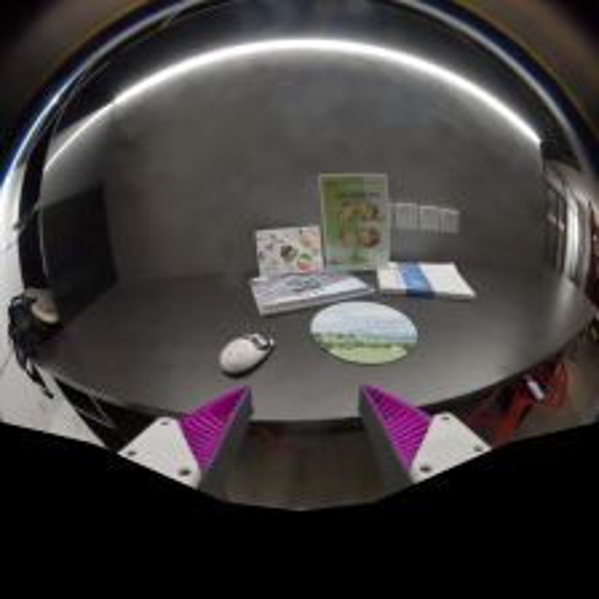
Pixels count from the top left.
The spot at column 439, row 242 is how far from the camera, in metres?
0.777
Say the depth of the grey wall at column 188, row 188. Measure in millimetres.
700
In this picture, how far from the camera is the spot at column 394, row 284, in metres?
0.611
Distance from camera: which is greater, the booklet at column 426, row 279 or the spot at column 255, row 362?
booklet at column 426, row 279
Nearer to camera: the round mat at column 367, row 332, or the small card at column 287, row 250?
round mat
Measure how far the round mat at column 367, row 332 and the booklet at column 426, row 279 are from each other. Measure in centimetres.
33.8
